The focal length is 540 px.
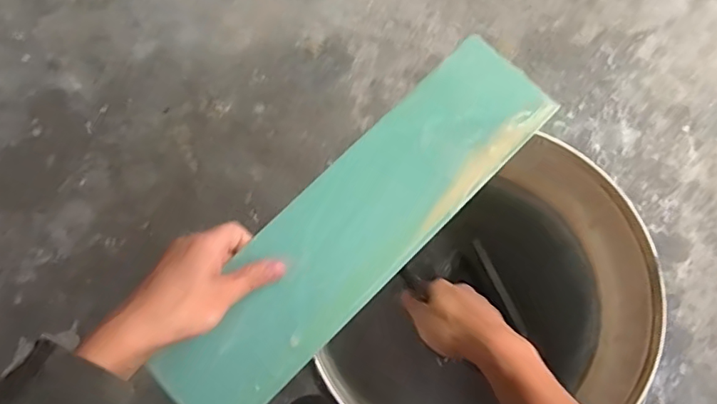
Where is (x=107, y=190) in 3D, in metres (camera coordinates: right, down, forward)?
(-0.394, -0.017, 0.844)

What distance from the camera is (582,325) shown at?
0.547 m

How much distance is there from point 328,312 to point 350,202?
9.4cm

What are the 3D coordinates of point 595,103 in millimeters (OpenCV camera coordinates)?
(383, -158, 886)

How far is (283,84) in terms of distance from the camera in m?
0.893

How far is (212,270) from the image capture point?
1.310ft

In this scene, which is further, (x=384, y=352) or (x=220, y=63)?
(x=220, y=63)

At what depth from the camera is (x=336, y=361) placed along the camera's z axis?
59.2cm

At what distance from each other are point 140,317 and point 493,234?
38.0cm

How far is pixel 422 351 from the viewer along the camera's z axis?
57.3 centimetres

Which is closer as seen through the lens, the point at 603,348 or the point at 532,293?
the point at 603,348

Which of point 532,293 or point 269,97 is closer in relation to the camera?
point 532,293

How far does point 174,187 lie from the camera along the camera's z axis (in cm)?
85.2

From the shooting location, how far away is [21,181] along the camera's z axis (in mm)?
837

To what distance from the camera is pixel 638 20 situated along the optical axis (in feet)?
3.014

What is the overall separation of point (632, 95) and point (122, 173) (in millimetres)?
825

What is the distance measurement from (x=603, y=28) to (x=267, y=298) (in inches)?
30.44

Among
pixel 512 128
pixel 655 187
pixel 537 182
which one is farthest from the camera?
pixel 655 187

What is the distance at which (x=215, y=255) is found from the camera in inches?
16.04

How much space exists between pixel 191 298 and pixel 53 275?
21.78 inches

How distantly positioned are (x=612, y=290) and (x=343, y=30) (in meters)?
0.610

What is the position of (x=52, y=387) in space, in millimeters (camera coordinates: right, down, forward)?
(-186, 113, 321)

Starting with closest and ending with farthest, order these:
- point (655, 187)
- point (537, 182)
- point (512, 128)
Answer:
1. point (512, 128)
2. point (537, 182)
3. point (655, 187)
